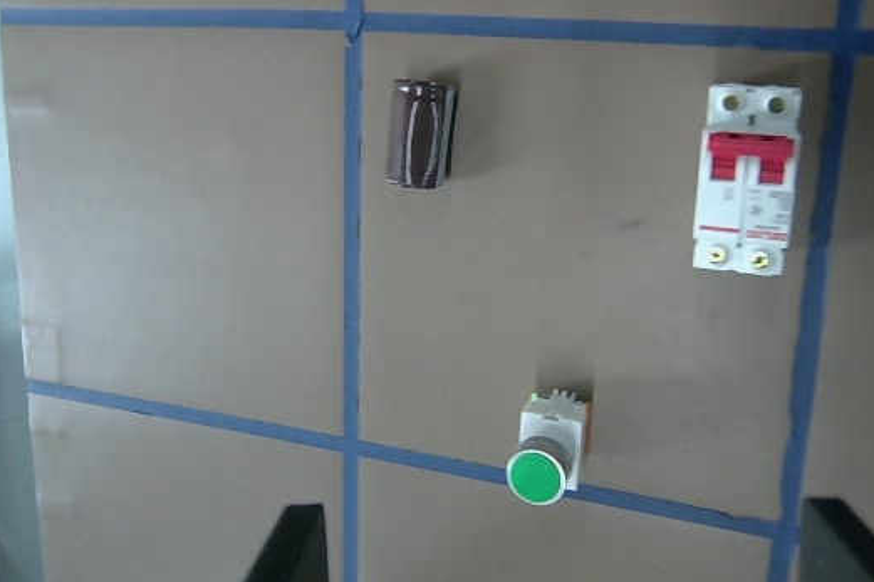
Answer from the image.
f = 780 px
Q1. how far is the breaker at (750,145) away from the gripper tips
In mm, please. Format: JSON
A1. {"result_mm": 181}

